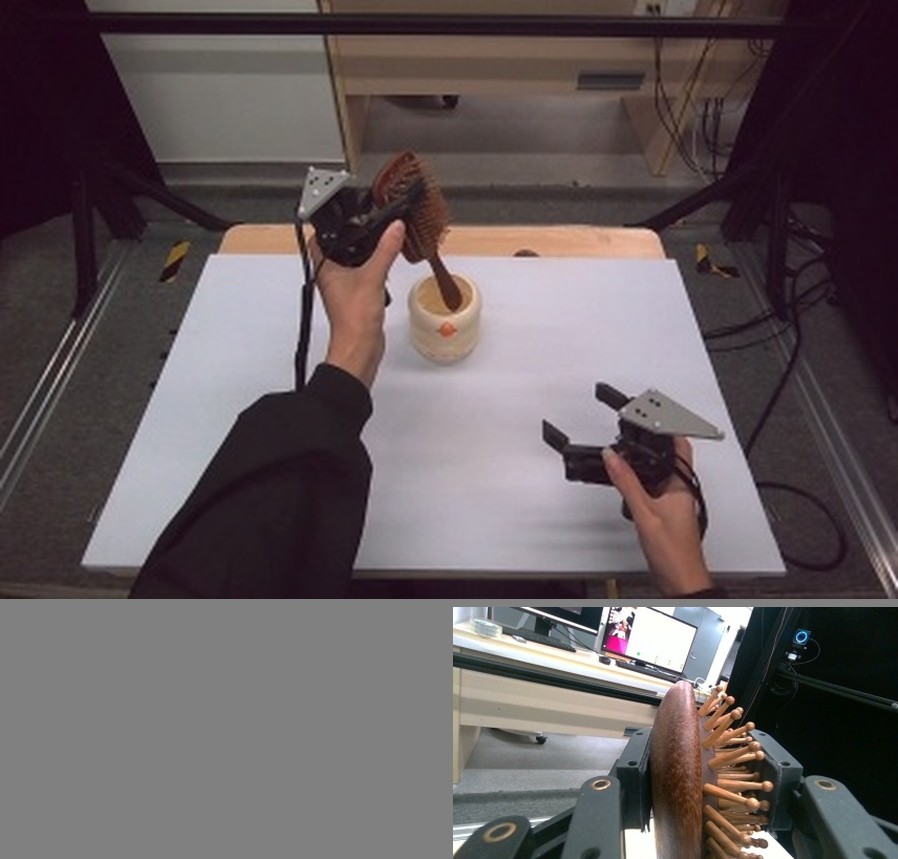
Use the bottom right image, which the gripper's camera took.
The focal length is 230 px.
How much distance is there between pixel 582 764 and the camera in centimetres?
161.7

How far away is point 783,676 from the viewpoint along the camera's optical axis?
1.29 metres

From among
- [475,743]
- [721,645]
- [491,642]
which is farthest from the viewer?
[721,645]

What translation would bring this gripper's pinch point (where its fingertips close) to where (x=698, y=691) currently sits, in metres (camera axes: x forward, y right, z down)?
(1.458, 0.142, -0.294)

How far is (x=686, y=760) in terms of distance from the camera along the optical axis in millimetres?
72

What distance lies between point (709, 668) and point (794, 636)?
4.04 meters

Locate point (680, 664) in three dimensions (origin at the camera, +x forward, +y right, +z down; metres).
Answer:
(1.736, 0.032, -0.525)

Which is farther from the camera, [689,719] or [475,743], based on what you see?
[475,743]

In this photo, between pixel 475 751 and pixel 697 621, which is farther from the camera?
pixel 697 621

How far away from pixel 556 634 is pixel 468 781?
1.01 metres

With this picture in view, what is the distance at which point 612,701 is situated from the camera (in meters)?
1.31

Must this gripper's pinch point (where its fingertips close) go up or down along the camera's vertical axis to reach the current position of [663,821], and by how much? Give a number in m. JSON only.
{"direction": "down", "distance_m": 0.021}

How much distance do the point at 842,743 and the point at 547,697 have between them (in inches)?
57.71

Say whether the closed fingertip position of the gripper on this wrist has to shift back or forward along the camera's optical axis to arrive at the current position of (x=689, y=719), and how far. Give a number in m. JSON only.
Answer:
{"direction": "back", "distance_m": 0.032}

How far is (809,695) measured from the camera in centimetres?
123.2

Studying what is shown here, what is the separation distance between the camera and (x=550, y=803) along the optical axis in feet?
3.95

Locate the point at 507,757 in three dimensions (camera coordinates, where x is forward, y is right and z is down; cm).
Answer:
(140.1, -104.7, 15.2)

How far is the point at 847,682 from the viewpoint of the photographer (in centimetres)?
107.7

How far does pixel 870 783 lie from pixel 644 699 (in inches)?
41.47

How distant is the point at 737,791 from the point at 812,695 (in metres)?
1.35

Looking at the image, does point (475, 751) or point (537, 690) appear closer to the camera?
point (537, 690)

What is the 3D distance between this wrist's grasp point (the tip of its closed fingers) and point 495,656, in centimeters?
114.9

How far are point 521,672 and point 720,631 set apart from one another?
190.32 inches

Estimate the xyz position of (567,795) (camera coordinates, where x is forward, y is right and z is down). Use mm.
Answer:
(1301, -620, 358)

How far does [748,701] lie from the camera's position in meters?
1.34

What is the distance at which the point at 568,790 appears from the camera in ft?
4.40

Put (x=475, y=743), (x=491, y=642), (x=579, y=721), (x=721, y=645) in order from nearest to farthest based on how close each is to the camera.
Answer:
1. (x=491, y=642)
2. (x=579, y=721)
3. (x=475, y=743)
4. (x=721, y=645)
